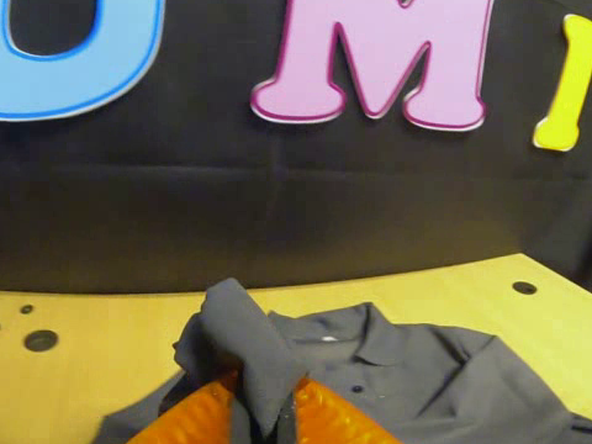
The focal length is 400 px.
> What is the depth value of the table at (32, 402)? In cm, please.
~34.3 cm.
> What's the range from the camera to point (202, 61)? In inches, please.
~15.4 in.
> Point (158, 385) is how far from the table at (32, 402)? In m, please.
~0.163 m.
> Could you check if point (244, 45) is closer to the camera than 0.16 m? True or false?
False.
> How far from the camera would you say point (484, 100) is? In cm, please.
~52.5 cm.
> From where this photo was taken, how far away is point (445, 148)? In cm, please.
~55.1 cm.
